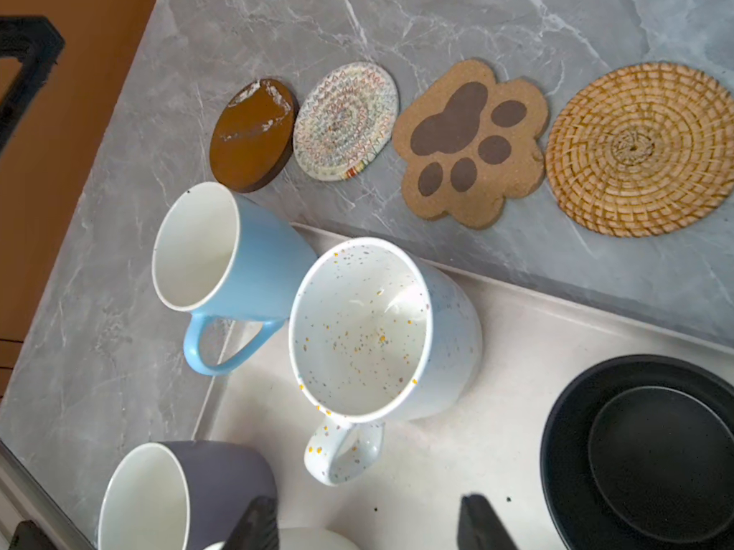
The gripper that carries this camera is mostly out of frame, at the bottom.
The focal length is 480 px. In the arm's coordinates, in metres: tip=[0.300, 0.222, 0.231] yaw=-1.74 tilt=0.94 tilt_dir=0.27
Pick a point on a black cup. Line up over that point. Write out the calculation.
Black cup: at (669, 482)
Spot straight below the gripper: (569, 460)
Gap right in the picture ~ 0.048 m
Gap up in the picture ~ -0.009 m
Picture right, in the arm's axes = (cos(yaw), sin(yaw)) = (cos(-1.74), sin(-1.74)) = (-0.168, -0.986)
Picture up, in the arm's axes = (-sin(yaw), cos(yaw)) = (0.986, -0.168)
Move = gap right * picture right + gap up * picture up = 0.048 * (-0.168, -0.986) + (-0.009) * (0.986, -0.168) = (-0.017, -0.046) m
New position = tip + move = (0.300, 0.222) + (-0.017, -0.046) = (0.283, 0.176) m
Length of the move = sqrt((-0.017)**2 + (-0.046)**2) = 0.049 m
Lined up to begin with (within 0.02 m)? 0.049 >= 0.02, so no
